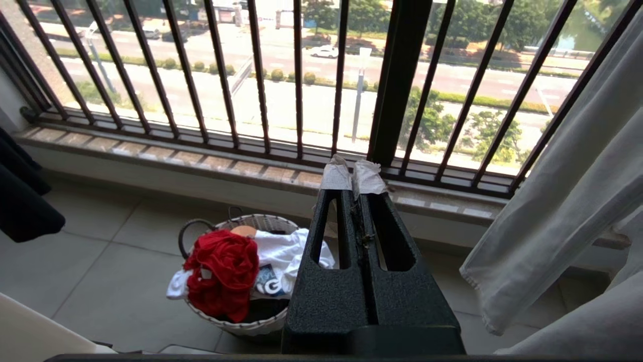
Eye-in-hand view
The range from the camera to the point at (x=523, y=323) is 108.6cm.
